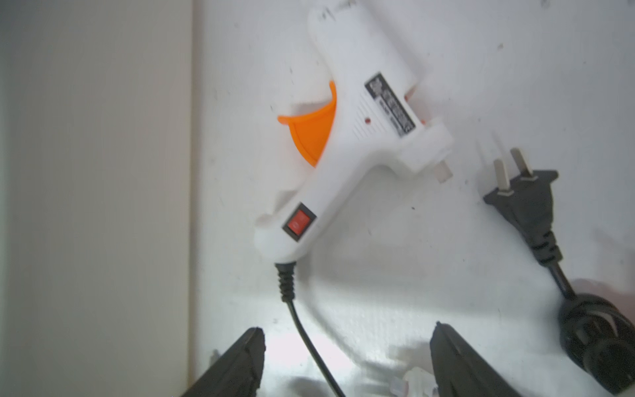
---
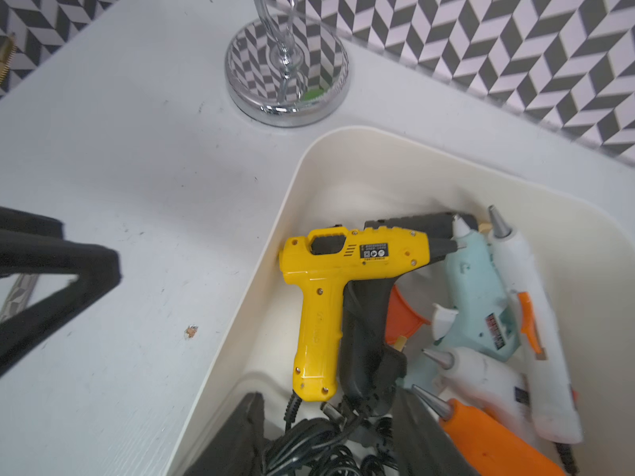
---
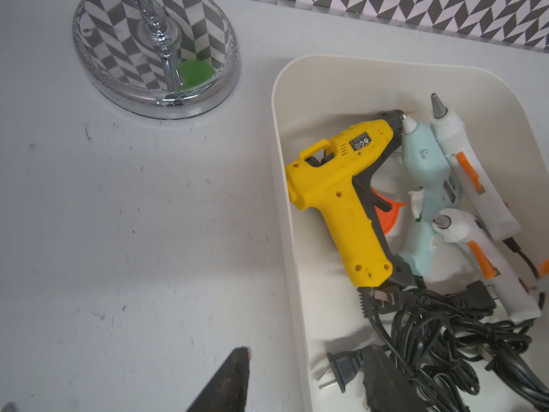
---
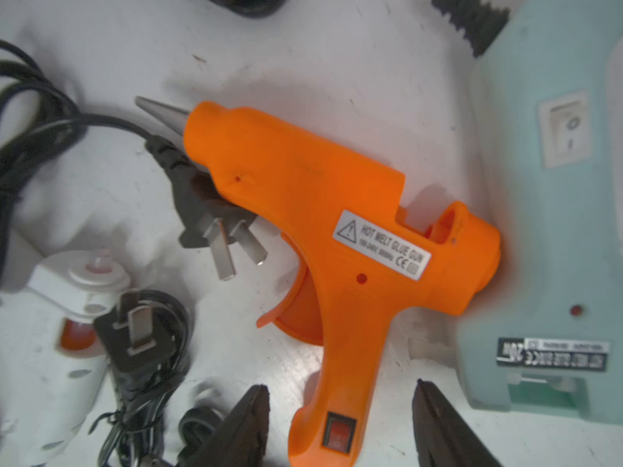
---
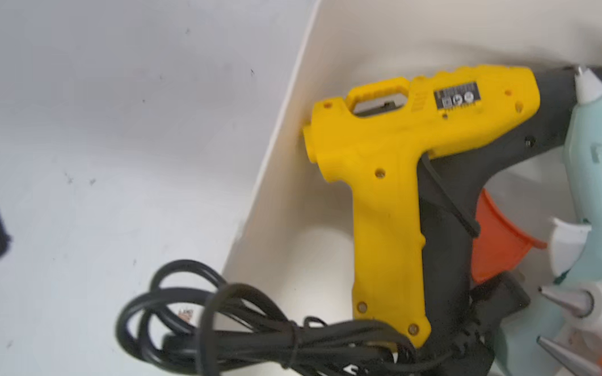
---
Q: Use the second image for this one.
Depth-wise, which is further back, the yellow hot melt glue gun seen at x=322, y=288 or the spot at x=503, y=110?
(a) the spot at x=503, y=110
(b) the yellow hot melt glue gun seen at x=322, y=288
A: a
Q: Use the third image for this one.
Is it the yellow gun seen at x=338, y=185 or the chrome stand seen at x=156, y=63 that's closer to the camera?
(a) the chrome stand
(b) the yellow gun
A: b
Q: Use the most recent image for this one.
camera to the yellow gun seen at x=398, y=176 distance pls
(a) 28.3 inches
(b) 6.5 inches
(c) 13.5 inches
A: b
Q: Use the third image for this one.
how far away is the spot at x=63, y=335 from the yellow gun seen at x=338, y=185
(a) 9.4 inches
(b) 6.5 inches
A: a
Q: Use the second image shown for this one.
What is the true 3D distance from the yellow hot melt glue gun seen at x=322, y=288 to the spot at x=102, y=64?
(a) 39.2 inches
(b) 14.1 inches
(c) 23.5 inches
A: b
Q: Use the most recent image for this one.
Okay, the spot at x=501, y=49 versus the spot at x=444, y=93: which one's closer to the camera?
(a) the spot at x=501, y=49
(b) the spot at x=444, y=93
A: b
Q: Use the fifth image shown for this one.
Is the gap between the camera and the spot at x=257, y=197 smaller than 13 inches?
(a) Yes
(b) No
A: a
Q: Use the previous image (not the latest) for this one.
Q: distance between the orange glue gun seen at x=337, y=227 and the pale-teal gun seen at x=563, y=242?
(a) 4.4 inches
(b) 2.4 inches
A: b
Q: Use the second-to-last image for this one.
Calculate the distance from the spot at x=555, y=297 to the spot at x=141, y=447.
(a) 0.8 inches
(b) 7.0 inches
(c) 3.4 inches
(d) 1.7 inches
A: b
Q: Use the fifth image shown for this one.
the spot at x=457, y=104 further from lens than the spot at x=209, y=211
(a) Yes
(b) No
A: b
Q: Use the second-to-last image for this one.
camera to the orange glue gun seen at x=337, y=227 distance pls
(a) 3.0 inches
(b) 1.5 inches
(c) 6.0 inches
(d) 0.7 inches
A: a
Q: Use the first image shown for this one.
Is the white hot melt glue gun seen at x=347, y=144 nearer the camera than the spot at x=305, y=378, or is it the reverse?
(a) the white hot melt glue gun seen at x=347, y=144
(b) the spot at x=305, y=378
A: a
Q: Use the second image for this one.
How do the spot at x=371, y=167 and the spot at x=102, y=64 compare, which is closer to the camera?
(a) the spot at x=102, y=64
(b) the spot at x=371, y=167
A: b
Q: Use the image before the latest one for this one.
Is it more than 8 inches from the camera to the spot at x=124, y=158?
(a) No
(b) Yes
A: a
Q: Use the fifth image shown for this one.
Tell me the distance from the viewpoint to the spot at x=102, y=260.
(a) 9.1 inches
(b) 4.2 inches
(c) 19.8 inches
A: a
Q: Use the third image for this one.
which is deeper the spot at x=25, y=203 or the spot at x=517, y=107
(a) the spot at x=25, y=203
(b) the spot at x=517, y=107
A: b
